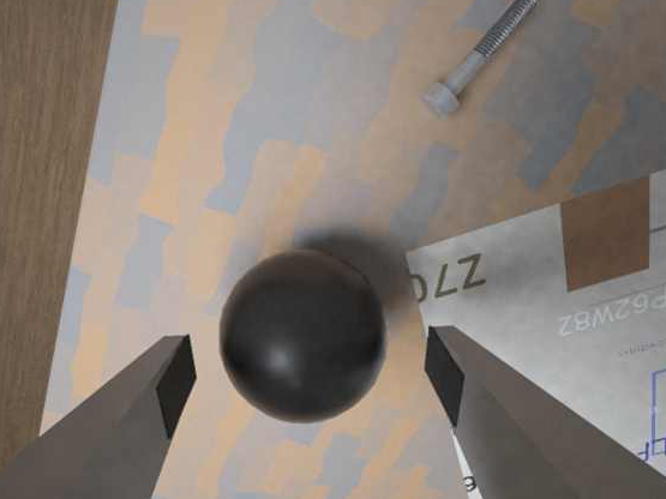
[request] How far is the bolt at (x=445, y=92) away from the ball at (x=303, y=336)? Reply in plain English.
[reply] The distance of the bolt at (x=445, y=92) from the ball at (x=303, y=336) is about 8.4 centimetres.
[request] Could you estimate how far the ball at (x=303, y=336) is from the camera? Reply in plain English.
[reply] Seen from the camera, the ball at (x=303, y=336) lies at a depth of 8.4 centimetres.
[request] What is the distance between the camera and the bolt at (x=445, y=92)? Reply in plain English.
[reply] The camera depth at the bolt at (x=445, y=92) is 10.6 centimetres.
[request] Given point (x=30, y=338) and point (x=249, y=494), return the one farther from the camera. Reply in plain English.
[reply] Seen from the camera, of point (x=30, y=338) and point (x=249, y=494) the further one is point (x=30, y=338).
